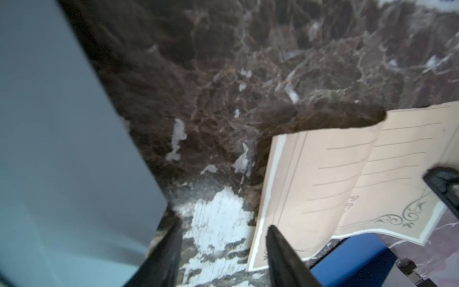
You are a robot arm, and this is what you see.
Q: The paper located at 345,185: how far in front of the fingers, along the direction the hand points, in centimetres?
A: Estimated 2.8 cm.
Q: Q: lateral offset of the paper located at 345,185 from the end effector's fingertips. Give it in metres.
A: From here, 0.087 m right.
